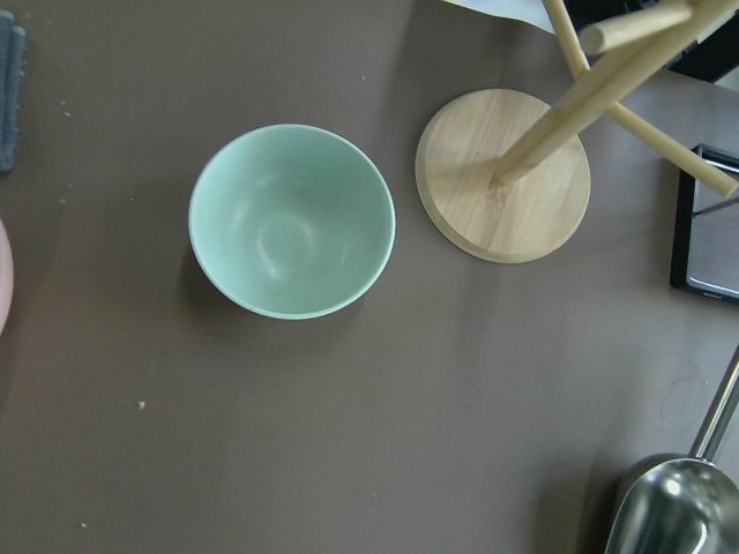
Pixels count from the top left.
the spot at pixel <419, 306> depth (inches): 16.3
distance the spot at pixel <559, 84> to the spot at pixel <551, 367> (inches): 9.8
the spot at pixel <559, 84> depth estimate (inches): 18.6
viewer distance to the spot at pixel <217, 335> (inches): 15.1
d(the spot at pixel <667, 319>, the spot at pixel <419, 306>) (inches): 8.4
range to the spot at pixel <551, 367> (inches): 16.6
